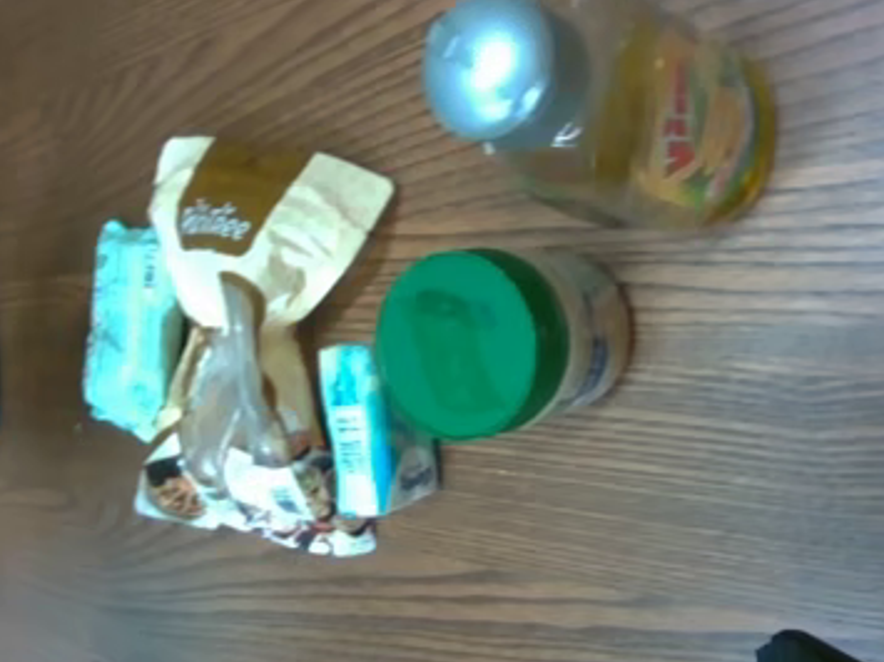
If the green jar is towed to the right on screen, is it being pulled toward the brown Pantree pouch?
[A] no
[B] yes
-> A
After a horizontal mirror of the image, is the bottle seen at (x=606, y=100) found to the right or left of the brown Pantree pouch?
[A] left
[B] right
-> A
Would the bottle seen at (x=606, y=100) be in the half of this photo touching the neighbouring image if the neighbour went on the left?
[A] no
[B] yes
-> A
